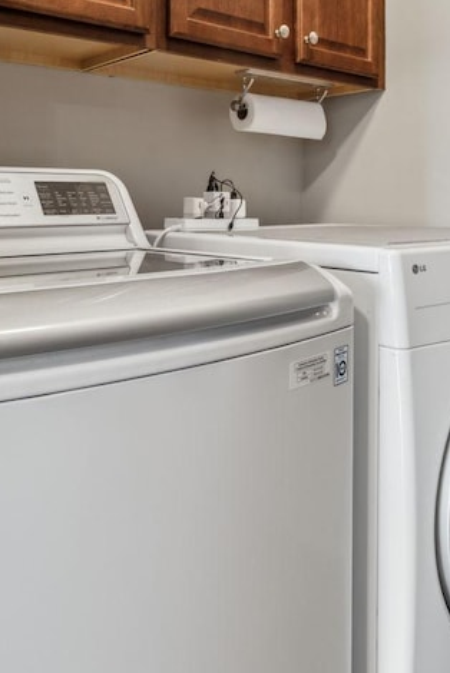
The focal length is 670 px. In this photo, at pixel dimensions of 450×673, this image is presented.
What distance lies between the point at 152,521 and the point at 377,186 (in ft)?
4.99

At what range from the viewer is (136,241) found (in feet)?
4.62

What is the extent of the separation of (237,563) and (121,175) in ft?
3.87

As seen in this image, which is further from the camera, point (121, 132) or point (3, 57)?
point (121, 132)

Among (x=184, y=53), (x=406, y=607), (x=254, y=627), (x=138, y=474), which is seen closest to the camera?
(x=138, y=474)

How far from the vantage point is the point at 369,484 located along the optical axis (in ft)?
3.86

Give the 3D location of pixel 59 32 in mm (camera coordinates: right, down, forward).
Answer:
(-339, -624, 1274)

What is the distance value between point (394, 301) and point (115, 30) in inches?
32.7

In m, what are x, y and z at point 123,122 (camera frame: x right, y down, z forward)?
(-0.28, -0.60, 1.78)

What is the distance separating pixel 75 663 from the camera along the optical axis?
78 cm

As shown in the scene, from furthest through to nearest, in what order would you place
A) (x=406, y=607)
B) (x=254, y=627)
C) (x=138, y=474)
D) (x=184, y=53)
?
(x=184, y=53) → (x=406, y=607) → (x=254, y=627) → (x=138, y=474)

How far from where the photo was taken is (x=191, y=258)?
48.6 inches

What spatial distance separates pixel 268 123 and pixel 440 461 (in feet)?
3.51

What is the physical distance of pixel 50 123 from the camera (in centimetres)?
163

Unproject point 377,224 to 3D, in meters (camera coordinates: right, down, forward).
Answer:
(0.47, -0.35, 2.04)

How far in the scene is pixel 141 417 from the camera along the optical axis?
0.78 metres

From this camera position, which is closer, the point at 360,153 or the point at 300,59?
the point at 300,59

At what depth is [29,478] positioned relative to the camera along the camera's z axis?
710 mm

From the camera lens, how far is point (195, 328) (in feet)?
2.67

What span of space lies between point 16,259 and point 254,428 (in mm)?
548

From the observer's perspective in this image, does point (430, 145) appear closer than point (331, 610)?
No

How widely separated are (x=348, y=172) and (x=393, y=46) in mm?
415

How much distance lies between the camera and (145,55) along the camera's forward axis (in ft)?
4.82
